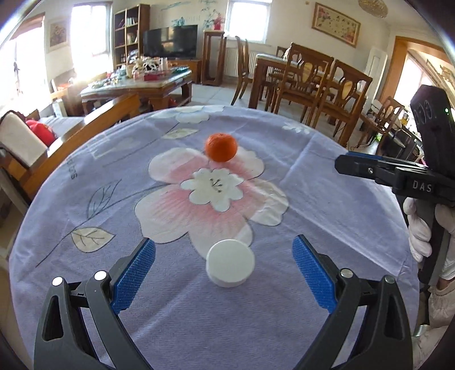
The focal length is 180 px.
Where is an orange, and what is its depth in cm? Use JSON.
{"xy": [220, 145], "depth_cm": 18.7}
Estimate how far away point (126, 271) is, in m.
0.068
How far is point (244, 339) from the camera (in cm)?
8.7
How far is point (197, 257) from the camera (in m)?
0.129
